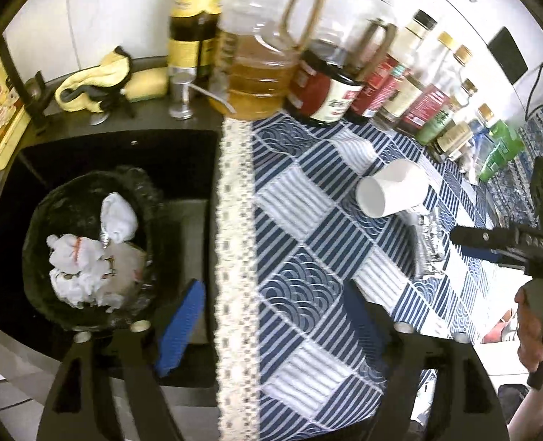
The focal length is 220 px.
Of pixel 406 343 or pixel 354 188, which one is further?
pixel 354 188

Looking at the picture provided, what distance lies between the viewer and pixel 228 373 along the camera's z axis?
0.168 m

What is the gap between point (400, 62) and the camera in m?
0.210

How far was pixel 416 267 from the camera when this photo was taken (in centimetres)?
25.1

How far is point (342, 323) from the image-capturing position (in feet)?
0.705

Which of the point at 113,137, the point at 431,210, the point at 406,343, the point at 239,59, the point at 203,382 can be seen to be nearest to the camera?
the point at 406,343

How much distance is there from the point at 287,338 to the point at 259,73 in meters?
0.289

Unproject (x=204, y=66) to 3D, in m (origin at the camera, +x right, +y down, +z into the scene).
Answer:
(-0.091, -0.207, 0.235)

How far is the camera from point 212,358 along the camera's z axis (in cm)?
17.4

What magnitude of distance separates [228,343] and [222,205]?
0.139 metres

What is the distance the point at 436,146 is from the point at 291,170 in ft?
1.215

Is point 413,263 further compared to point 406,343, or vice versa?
point 413,263

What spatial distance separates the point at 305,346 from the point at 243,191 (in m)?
0.178

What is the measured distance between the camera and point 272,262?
222mm

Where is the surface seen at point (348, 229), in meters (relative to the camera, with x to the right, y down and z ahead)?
(0.094, 0.011, 0.260)

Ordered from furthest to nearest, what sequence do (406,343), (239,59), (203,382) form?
(239,59) → (203,382) → (406,343)

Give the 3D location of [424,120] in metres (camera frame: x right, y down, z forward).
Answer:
(0.308, -0.205, 0.335)

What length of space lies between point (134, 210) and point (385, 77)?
1.430 feet

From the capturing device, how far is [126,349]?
6.0 cm

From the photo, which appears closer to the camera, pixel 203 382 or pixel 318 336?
pixel 203 382

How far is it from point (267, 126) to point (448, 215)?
0.376 meters

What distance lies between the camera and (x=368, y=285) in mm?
239

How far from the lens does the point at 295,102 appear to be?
0.946 feet
